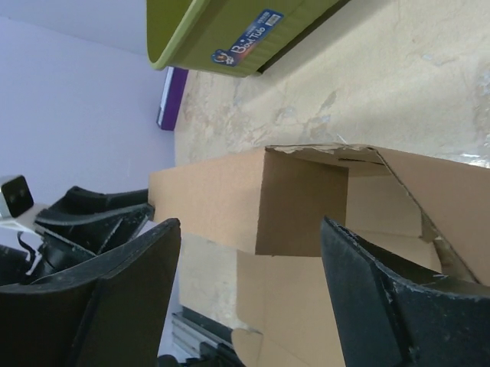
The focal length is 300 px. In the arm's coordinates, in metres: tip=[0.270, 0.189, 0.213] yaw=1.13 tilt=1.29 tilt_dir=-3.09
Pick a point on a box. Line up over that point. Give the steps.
Box: pixel (259, 202)
Spot straight below the gripper: (449, 225)
Error right in the picture ≈ -0.005 m
Error up in the picture ≈ 0.012 m
Picture right, in the arm's axes = (cos(yaw), sin(yaw)) = (cos(1.13), sin(1.13)) = (0.427, 0.904)
Picture up, in the arm's axes = (-sin(yaw), cos(yaw)) = (-0.904, 0.427)
Move = error right × picture right + error up × picture up = -0.005 × (0.427, 0.904) + 0.012 × (-0.904, 0.427) = (-0.013, 0.001) m
Target = tip + move = (0.270, 0.189) + (-0.013, 0.001) = (0.257, 0.190) m
Distance to move = √((-0.013)² + 0.001²) = 0.013 m
Lined up to begin with (within 0.02 m)? 0.013 < 0.02, so yes
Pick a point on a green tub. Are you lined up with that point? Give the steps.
Green tub: pixel (196, 34)
Spot straight below the gripper: (449, 225)
Error right in the picture ≈ -0.184 m
Error up in the picture ≈ 0.224 m
Picture right, in the arm's axes = (cos(yaw), sin(yaw)) = (cos(1.13), sin(1.13)) = (0.427, 0.904)
Picture up, in the arm's axes = (-sin(yaw), cos(yaw)) = (-0.904, 0.427)
Move = error right × picture right + error up × picture up = -0.184 × (0.427, 0.904) + 0.224 × (-0.904, 0.427) = (-0.281, -0.071) m
Target = tip + move = (0.270, 0.189) + (-0.281, -0.071) = (-0.011, 0.118) m
Distance to move = √((-0.281)² + (-0.071)²) = 0.290 m
Lined up (within 0.02 m)? 0.290 ≥ 0.02, so no
